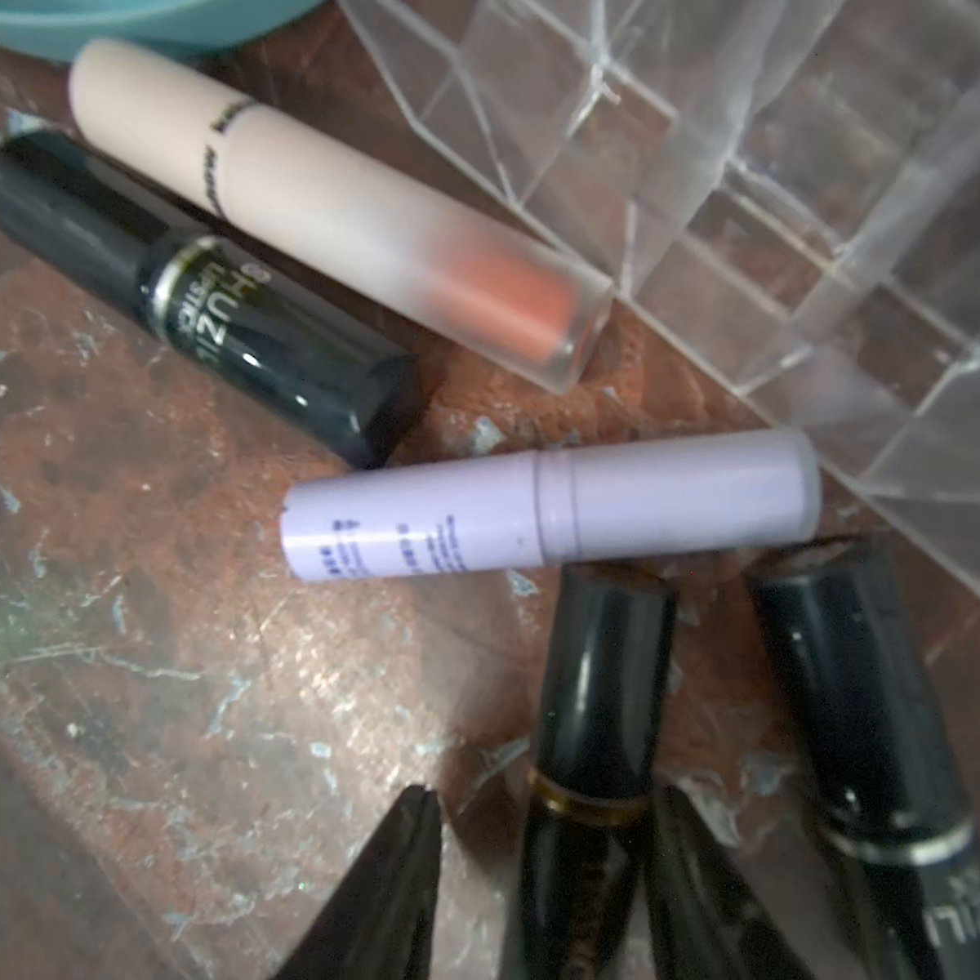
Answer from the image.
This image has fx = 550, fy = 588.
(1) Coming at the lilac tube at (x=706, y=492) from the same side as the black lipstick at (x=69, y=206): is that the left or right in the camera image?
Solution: left
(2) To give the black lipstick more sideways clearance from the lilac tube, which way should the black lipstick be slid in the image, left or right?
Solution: left
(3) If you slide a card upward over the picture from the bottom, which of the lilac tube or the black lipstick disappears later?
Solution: the black lipstick
